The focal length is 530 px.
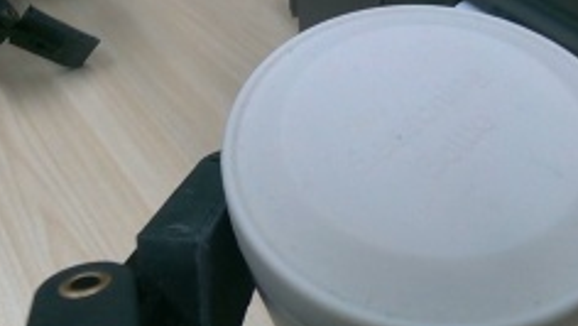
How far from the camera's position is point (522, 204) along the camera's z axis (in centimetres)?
6.0

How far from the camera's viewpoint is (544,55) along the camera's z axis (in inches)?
2.94

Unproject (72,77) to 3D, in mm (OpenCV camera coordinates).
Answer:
(-116, -47, 306)

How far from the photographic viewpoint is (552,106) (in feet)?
0.225

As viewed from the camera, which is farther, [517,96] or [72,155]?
[72,155]

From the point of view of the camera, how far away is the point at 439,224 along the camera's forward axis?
60 mm

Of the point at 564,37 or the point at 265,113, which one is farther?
the point at 564,37

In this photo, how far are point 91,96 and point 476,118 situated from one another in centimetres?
26.2

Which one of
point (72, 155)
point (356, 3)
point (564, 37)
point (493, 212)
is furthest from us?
point (72, 155)

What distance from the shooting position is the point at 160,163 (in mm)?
265

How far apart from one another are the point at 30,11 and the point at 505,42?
10.34 inches

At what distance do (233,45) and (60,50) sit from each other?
0.089 meters

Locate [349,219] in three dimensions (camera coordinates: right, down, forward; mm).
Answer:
(7, 7, 62)

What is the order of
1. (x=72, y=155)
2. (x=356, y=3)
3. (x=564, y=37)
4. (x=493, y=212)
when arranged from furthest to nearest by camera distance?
(x=72, y=155) → (x=356, y=3) → (x=564, y=37) → (x=493, y=212)

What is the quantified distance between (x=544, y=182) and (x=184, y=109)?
241mm

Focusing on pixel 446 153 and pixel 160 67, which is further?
pixel 160 67

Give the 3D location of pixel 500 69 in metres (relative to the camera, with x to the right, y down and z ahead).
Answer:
(0.031, -0.013, 0.073)

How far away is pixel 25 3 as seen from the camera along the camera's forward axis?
0.349 m

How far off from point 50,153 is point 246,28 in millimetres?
126

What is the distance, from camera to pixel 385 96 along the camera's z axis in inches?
2.84

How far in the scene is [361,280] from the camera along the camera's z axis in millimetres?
57

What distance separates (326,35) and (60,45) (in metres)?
0.245

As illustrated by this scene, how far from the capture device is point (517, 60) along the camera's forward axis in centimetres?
7.4
